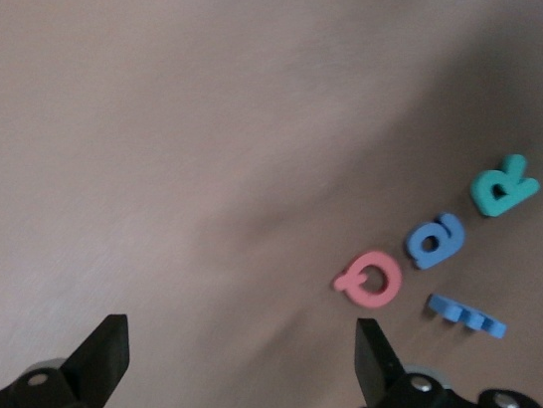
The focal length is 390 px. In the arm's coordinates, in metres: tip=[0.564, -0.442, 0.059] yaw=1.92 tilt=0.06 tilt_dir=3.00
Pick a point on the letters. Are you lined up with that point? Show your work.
Letters: pixel (423, 257)
Going straight down, the gripper lands at: (246, 292)
Gap right in the picture: about 0.103 m
Gap up in the picture: about 0.020 m
Picture right, in the arm's axes = (cos(yaw), sin(yaw)) = (cos(1.92), sin(1.92)) = (-0.342, 0.940)
Picture up, in the arm's axes = (-sin(yaw), cos(yaw)) = (-0.940, -0.342)
Move = gap right * picture right + gap up * picture up = 0.103 * (-0.342, 0.940) + 0.020 * (-0.940, -0.342) = (-0.054, 0.090) m
Target = tip + move = (0.564, -0.442) + (-0.054, 0.090) = (0.510, -0.352) m
Length of the move = sqrt((-0.054)^2 + 0.090^2) = 0.105 m
Lined up (within 0.02 m)? 0.105 >= 0.02, so no
